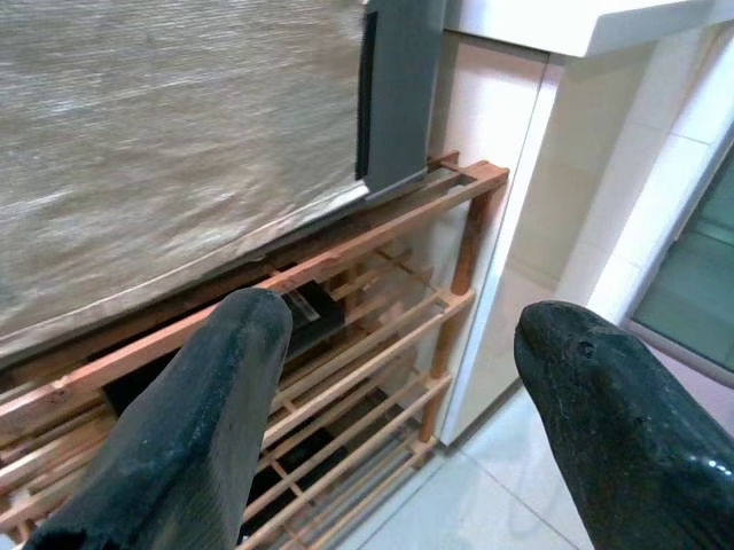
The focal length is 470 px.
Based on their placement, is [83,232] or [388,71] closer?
[83,232]

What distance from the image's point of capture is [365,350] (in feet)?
1.912

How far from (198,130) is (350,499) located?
2.497 feet

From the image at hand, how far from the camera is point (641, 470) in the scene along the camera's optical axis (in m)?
0.060

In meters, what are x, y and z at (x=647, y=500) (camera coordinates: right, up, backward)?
(0.037, -0.030, -0.060)

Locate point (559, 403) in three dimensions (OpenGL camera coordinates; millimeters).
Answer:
(35, -24, -83)

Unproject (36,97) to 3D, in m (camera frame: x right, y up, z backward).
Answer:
(-0.151, 0.079, -0.205)

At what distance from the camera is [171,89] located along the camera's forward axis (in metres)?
0.244

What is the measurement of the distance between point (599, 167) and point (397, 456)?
24.48 inches

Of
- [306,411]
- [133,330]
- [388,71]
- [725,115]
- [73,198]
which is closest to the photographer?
[73,198]

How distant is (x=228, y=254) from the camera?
1.050 feet

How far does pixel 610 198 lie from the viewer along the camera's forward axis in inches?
32.54

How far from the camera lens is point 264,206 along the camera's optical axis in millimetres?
327

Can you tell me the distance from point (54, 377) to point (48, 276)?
7.3 cm

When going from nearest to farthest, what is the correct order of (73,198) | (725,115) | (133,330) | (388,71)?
(73,198) → (133,330) → (388,71) → (725,115)

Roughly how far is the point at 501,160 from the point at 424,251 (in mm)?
172

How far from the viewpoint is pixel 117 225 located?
0.258 m

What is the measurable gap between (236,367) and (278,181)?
27.2 cm

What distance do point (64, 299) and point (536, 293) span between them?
0.702 m

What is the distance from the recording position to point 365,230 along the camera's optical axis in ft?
1.436

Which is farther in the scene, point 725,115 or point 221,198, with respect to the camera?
point 725,115

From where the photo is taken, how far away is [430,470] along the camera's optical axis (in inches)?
35.81
